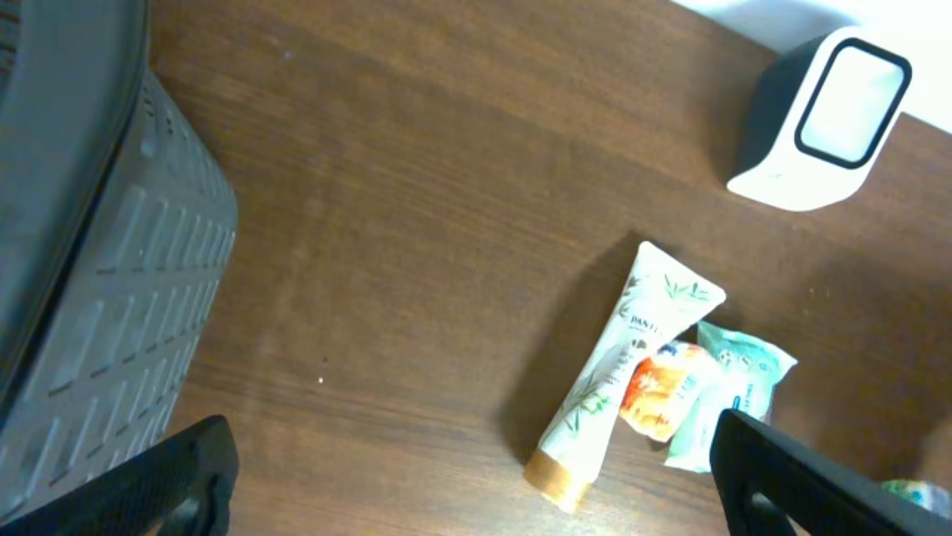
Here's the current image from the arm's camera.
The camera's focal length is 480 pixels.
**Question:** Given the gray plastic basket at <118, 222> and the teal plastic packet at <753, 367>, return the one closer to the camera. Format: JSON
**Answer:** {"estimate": "gray plastic basket"}

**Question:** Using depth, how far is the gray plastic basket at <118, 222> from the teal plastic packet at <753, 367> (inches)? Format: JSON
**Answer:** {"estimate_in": 16.3}

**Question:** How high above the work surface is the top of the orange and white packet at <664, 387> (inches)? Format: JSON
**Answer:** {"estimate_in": 2.2}

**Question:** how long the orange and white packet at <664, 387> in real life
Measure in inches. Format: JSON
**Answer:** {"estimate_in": 3.1}

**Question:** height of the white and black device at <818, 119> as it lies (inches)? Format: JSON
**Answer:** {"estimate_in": 3.6}

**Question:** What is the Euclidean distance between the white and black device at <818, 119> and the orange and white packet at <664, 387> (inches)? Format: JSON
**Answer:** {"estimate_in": 9.3}

